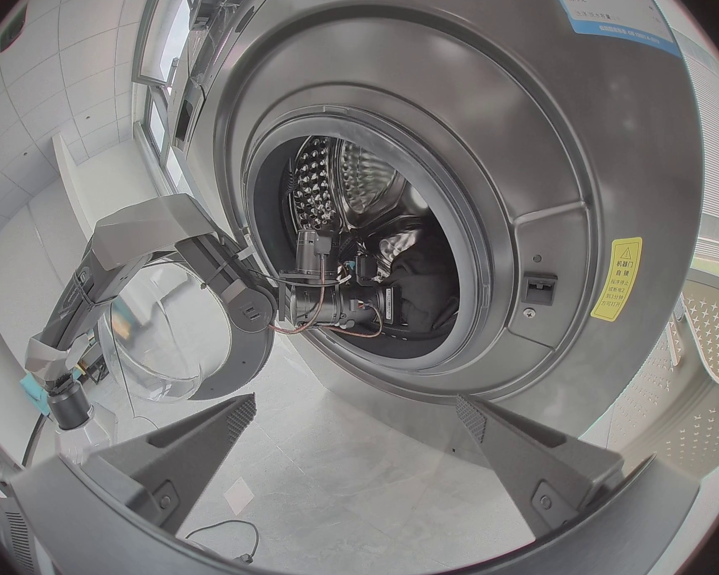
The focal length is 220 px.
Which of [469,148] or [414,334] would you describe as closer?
[469,148]

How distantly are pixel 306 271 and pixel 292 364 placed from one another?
0.69 metres

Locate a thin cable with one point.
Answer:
[238, 521]

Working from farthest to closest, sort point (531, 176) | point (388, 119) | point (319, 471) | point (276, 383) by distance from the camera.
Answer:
point (276, 383)
point (319, 471)
point (388, 119)
point (531, 176)

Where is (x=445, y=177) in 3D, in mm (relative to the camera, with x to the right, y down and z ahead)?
(52, -66, 117)

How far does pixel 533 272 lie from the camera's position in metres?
0.12

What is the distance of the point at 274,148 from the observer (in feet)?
0.59

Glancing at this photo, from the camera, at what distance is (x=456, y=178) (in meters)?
0.11

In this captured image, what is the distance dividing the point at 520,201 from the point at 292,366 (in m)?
0.88

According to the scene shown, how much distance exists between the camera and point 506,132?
3.17 inches

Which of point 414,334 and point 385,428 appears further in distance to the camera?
point 385,428

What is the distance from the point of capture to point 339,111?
0.12 metres

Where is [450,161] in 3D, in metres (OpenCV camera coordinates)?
(0.053, -0.073, 0.110)

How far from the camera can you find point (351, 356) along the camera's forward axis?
0.37 metres

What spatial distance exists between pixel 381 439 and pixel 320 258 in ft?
1.59

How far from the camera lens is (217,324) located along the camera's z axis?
1.102 feet

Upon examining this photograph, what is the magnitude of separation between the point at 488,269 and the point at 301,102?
18.7 centimetres

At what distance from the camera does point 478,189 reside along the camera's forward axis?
11.0 cm
